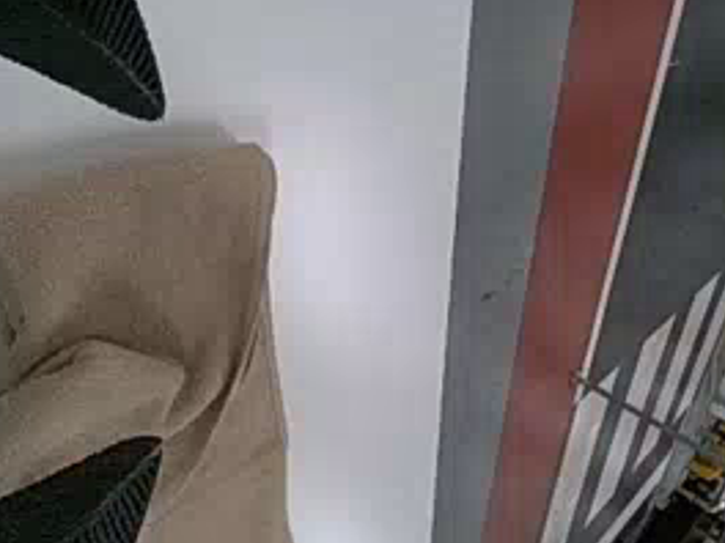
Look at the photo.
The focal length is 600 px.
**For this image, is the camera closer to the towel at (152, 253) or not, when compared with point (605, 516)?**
yes

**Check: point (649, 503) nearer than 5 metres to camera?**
no

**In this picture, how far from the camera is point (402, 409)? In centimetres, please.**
roughly 67.4 centimetres

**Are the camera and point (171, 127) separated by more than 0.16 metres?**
yes

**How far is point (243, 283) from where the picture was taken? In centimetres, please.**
roughly 41.3 centimetres

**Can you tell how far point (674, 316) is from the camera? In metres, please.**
roughly 4.576 metres

